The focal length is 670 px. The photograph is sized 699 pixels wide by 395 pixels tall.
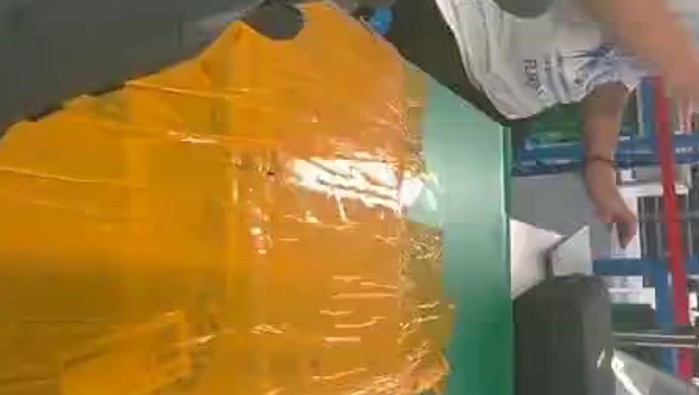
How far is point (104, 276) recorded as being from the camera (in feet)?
1.044

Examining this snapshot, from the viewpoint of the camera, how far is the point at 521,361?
0.870 meters

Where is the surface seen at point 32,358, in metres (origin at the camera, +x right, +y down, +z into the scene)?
(-0.128, 0.065, 0.284)

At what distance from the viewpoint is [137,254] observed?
335mm

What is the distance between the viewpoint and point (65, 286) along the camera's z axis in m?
0.299

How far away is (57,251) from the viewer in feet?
0.972

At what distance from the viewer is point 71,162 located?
0.305 meters

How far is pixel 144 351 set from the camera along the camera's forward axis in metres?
0.338

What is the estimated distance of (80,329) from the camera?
1.003 ft

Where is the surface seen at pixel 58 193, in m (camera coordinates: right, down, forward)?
(-0.124, -0.002, 0.299)

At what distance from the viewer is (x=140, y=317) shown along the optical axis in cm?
33.6
